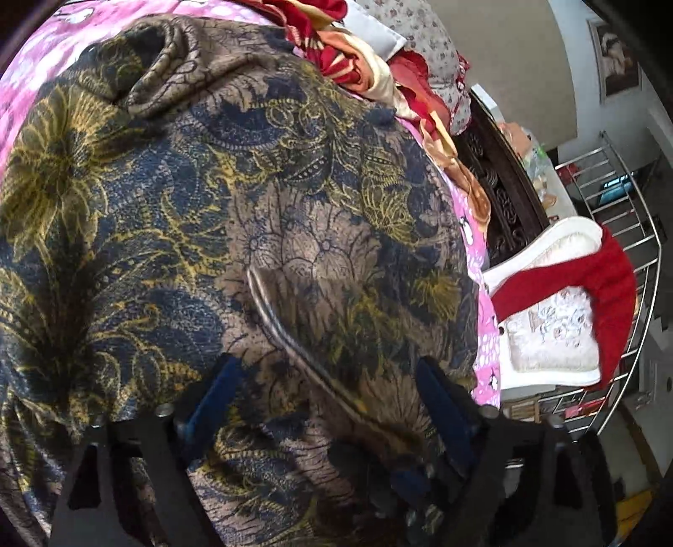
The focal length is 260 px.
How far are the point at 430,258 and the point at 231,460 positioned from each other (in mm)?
235

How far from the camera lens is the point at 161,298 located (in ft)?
0.32

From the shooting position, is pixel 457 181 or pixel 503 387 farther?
pixel 503 387

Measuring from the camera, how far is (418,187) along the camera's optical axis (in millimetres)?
225

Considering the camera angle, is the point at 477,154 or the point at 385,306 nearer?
the point at 385,306

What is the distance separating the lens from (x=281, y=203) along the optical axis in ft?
0.47

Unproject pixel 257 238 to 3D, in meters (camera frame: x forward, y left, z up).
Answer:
(0.131, 0.036, 0.026)

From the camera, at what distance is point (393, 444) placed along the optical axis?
0.10 metres

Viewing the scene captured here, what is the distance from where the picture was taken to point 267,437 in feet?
0.37

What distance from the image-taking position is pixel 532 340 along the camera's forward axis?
1.816 ft

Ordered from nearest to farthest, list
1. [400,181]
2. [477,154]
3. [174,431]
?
[174,431]
[400,181]
[477,154]

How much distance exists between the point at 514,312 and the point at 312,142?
69.8cm

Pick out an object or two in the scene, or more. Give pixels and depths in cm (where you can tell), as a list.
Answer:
- flowered pillow (425, 38)
- pink blanket (486, 324): 42.3 cm
- white chair (547, 303): 51.4 cm
- red garment (606, 294)

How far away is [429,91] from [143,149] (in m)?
0.95

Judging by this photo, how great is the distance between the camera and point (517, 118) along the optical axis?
105.9 centimetres

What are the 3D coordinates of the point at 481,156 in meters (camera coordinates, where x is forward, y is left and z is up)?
(0.967, -0.756, 0.634)

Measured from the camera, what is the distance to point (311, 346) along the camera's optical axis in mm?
138

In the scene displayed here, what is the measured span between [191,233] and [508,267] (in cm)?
75.2
